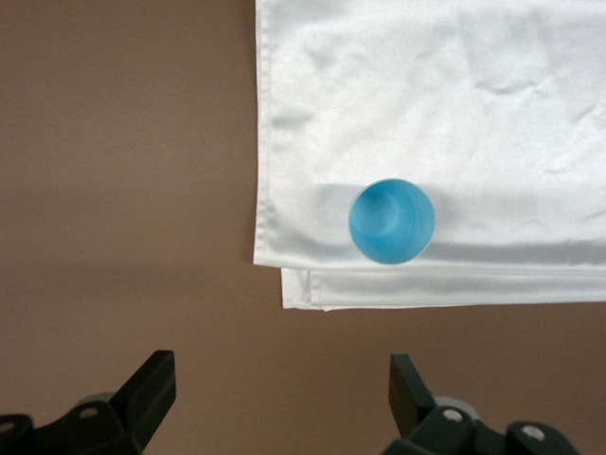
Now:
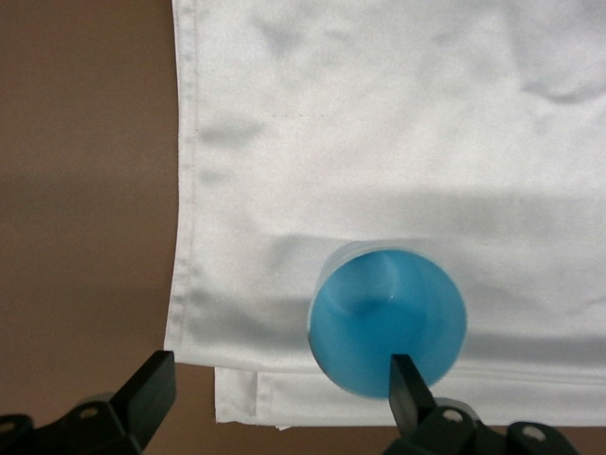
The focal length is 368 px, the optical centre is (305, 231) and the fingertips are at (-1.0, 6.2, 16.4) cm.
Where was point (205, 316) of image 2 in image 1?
[278, 235]
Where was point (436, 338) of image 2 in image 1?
[420, 235]
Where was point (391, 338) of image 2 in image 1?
[395, 243]
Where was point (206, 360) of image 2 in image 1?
[280, 263]
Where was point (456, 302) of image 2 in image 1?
[431, 214]
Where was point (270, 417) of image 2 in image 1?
[319, 301]
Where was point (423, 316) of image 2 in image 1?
[413, 227]
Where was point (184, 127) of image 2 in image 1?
[261, 117]
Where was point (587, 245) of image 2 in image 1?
[521, 185]
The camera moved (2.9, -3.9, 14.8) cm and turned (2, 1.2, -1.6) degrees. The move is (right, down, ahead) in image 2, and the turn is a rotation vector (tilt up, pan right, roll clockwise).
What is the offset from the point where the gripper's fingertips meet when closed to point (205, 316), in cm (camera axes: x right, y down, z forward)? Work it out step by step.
Match in image 1: (278, 235)
Lens distortion: small
Corrected for the turn = (278, 235) rotated by (-2, -1.2, 1.6) degrees = (270, 247)
Shift in y = 247 - 316 = -69 px
Pixels from centre = 247 - 231 = 16 px
Depth = (focal length * move down - pixels from centre * move ahead) / shift = (368 * (-3.9) - 16 * 14.8) / (-69) = (-1435.2 - 236.8) / (-69) = -1672 / (-69) = 24.2 cm
Right of the camera = (x - centre x) * depth / focal length = (205 - 305) * 24.2 / 368 = -6.6 cm
Down from the camera = (y - centre y) * depth / focal length = (316 - 231) * 24.2 / 368 = 5.6 cm
Offset = (right, down, depth) - fingertips = (-6.6, 5.6, 24.2) - (-1.0, 6.2, 16.4) = (-5.6, -0.6, 7.8) cm
Between the fingers? no
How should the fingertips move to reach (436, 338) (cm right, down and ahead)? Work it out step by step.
Match in image 1: (420, 235)
Lens distortion: small
Corrected for the turn = (420, 235) rotated by (-2, -1.2, 1.6) degrees = (411, 251)
Shift in y = 251 - 338 = -87 px
Pixels from centre = 251 - 231 = 20 px
Depth = (focal length * move down - pixels from centre * move ahead) / shift = (368 * (-3.9) - 20 * 14.8) / (-87) = (-1435.2 - 296) / (-87) = -1731.2 / (-87) = 19.9 cm
Right of the camera = (x - centre x) * depth / focal length = (436 - 305) * 19.9 / 368 = 7.1 cm
Down from the camera = (y - centre y) * depth / focal length = (338 - 231) * 19.9 / 368 = 5.8 cm
Offset = (right, down, depth) - fingertips = (7.1, 5.8, 19.9) - (-1.0, 6.2, 16.4) = (8.1, -0.4, 3.5) cm
Between the fingers? no
